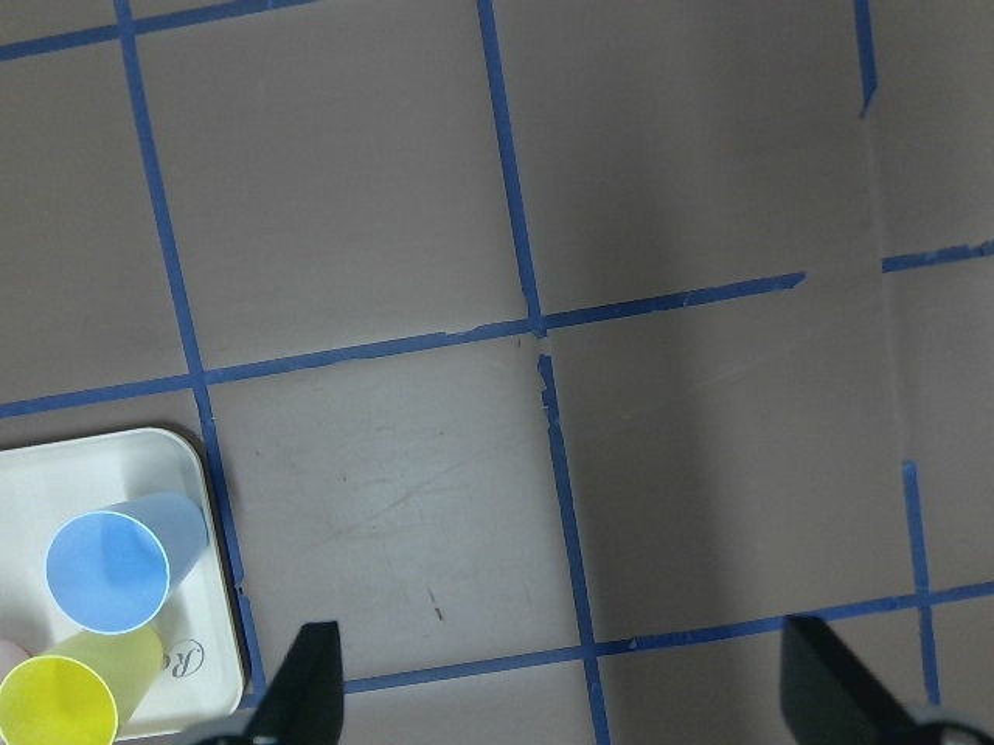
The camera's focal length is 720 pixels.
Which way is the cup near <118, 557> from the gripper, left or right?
Left

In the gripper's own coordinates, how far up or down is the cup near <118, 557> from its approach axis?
Down by 0.093 m

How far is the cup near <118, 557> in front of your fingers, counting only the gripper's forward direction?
~0.297 m

